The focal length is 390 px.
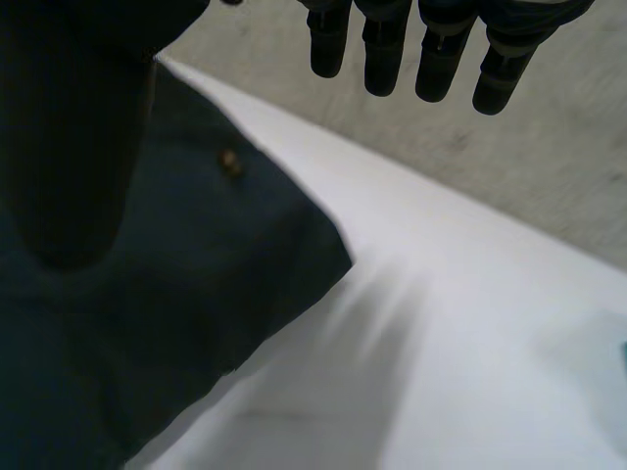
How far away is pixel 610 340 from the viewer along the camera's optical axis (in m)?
0.336

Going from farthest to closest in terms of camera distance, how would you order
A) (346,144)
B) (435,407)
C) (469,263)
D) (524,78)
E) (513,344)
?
(346,144) > (524,78) > (469,263) > (513,344) > (435,407)

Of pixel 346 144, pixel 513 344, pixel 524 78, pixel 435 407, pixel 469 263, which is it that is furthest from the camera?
pixel 346 144

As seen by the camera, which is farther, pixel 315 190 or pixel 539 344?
pixel 315 190

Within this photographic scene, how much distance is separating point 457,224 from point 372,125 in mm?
244

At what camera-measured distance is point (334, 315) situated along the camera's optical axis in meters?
0.248

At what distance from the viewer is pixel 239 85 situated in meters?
0.723

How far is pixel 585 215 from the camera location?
0.530m

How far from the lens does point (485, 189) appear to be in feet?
1.903

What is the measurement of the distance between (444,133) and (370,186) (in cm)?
18.6

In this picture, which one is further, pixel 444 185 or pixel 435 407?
pixel 444 185

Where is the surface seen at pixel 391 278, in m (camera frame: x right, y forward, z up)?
(0.065, 0.308, -0.037)

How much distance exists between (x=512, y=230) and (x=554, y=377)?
0.296m

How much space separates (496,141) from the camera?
0.554m

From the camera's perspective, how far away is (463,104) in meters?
0.558

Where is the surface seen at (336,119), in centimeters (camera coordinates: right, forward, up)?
(4.5, 65.7, 19.0)

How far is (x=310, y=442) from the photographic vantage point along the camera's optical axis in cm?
17.1

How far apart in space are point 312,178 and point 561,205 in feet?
1.205

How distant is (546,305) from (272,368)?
0.933ft

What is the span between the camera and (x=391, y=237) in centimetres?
37.3

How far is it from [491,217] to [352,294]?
357 millimetres

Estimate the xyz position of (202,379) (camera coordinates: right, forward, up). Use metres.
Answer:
(-0.049, 0.176, -0.068)

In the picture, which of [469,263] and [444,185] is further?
[444,185]
